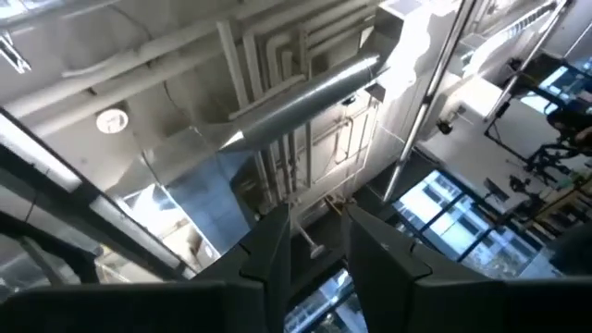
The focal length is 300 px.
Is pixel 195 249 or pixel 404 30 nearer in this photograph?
pixel 404 30

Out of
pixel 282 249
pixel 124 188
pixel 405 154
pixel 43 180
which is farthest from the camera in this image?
pixel 405 154

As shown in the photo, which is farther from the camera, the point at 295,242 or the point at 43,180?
the point at 295,242

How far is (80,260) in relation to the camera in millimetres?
815

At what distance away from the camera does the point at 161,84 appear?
67.84 inches

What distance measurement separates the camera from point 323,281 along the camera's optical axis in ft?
14.357

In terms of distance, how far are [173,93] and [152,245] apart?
93.5cm

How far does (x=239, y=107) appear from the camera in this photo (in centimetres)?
221.8

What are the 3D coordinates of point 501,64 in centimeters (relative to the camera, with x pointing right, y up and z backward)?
(293.6, 143.8, -422.6)

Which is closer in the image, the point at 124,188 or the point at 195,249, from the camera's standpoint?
the point at 124,188

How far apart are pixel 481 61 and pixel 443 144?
45.43 inches

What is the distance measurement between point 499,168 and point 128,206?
4090 millimetres

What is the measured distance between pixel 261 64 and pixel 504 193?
3.381 meters

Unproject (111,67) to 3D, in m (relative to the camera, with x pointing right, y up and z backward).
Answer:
(-0.903, 0.485, -1.480)

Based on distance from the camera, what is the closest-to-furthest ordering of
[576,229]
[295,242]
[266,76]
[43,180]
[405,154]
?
1. [43,180]
2. [266,76]
3. [576,229]
4. [405,154]
5. [295,242]

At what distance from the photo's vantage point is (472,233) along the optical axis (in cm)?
408.0

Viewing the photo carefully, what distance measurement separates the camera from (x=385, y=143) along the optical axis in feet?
13.726

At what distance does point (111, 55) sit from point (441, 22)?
2791 millimetres

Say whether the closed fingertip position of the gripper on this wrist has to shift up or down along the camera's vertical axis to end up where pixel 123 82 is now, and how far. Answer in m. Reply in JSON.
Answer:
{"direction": "up", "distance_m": 0.458}

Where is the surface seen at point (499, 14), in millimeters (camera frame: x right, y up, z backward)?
(2413, 1778, -3503)

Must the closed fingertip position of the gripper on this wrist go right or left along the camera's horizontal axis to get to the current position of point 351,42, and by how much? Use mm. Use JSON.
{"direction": "right", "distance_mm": 479}

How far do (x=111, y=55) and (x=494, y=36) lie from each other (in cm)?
393.9

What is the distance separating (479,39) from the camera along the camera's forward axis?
3499 mm

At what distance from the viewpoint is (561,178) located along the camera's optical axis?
3177mm

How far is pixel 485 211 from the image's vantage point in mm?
4076

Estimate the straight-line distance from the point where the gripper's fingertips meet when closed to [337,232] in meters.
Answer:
4.606

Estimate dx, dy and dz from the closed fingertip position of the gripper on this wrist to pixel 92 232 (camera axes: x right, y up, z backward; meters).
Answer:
(-0.957, -0.295, -1.299)
